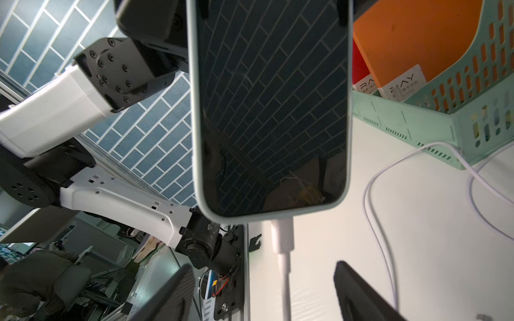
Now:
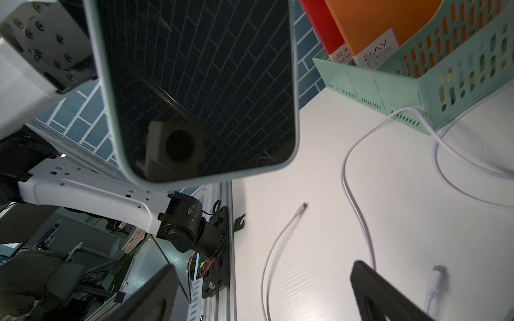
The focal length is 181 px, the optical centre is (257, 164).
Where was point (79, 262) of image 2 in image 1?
[87, 266]
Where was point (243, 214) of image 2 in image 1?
[259, 234]
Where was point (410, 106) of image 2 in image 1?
[443, 141]
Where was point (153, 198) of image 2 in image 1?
[176, 211]
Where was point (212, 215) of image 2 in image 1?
[227, 232]
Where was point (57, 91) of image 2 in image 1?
[111, 110]
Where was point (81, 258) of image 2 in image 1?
[89, 262]
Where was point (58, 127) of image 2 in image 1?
[92, 137]
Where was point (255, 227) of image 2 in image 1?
[271, 249]
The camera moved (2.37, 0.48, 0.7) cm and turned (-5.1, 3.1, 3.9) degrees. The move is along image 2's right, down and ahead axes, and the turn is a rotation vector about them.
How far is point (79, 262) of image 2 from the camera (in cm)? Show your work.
Same point in image 1: (87, 266)
Lens distortion: small, but non-square pixels can throw off triangulation
Depth ≈ 190.3 cm
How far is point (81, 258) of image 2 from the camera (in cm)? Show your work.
Same point in image 1: (89, 262)
Lens distortion: small, but non-square pixels can throw off triangulation
Depth ≈ 195.0 cm
